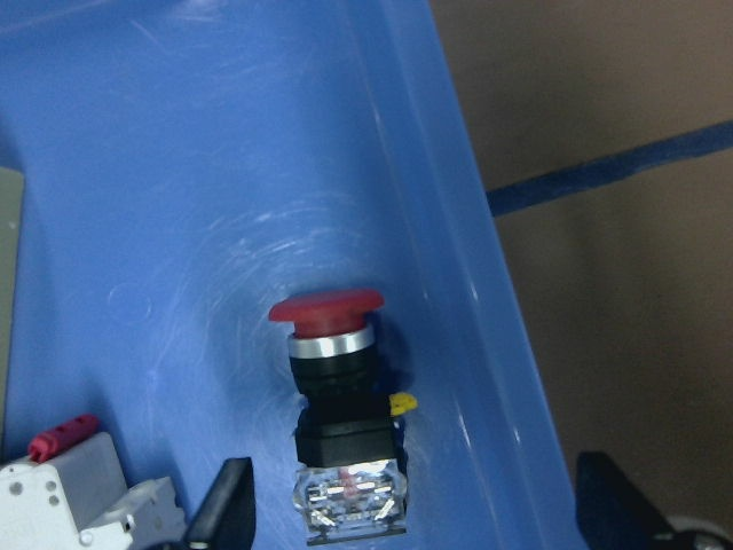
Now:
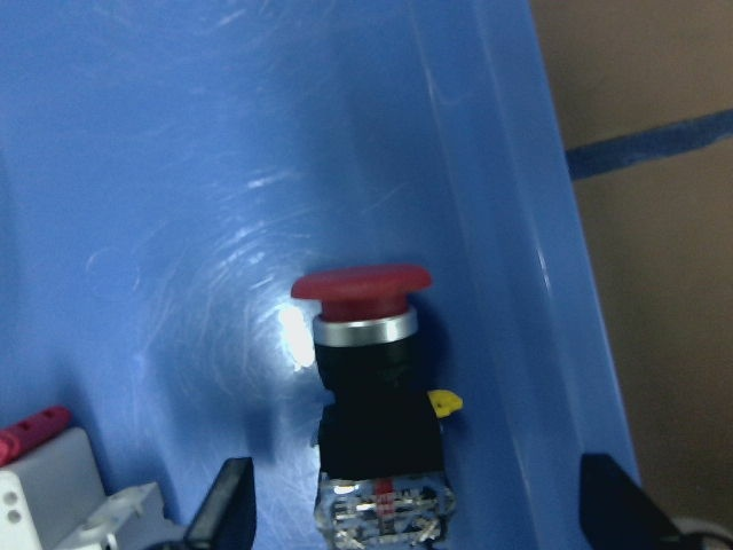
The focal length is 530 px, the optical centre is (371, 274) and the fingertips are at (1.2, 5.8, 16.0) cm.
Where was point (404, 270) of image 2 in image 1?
[360, 295]
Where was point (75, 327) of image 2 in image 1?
[99, 348]
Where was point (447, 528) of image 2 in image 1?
[406, 506]
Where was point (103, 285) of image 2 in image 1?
[122, 314]
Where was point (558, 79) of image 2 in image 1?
[491, 126]
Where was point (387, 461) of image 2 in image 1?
[351, 452]
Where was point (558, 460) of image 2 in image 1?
[501, 448]
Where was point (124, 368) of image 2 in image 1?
[140, 381]
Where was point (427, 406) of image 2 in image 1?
[383, 404]
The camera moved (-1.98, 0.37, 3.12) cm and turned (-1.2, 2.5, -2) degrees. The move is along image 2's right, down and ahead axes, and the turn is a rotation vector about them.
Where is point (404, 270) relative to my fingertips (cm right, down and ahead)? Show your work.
Same point in image 1: (360, 295)
Lens distortion: small
Corrected for the turn = (360, 295) rotated by (1.2, -2.5, 2) degrees = (336, 283)
Shift in x = 336 - 404 = -68 px
Pixels from centre = 336 - 371 = -35 px
Depth = (focal length * move right - pixels from centre * move ahead) / shift = (530 * (-1.98) - (-35) * 3.12) / (-68) = (-1049.4 - (-109.2)) / (-68) = -940.2 / (-68) = 13.8 cm
Right of the camera = (x - centre x) * depth / focal length = (404 - 371) * 13.8 / 530 = 0.9 cm
Down from the camera = (y - centre y) * depth / focal length = (270 - 274) * 13.8 / 530 = -0.1 cm
Offset = (right, down, depth) - fingertips = (0.9, -0.1, 13.8) - (1.2, 5.8, 16.0) = (-0.3, -5.9, -2.2) cm
Between the fingers? no
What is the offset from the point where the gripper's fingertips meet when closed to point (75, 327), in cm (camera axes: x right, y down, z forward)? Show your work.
Same point in image 1: (99, 348)
Lens distortion: small
Corrected for the turn = (99, 348) rotated by (1.2, -2.5, 2) degrees = (68, 328)
Shift in x = 68 - 75 = -7 px, too small to triangulate
Estimated depth ≈ 15.9 cm
Right of the camera = (x - centre x) * depth / focal length = (75 - 371) * 15.9 / 530 = -8.9 cm
Down from the camera = (y - centre y) * depth / focal length = (327 - 274) * 15.9 / 530 = 1.6 cm
Offset = (right, down, depth) - fingertips = (-8.9, 1.6, 15.9) - (1.2, 5.8, 16.0) = (-10.1, -4.2, -0.1) cm
Between the fingers? no
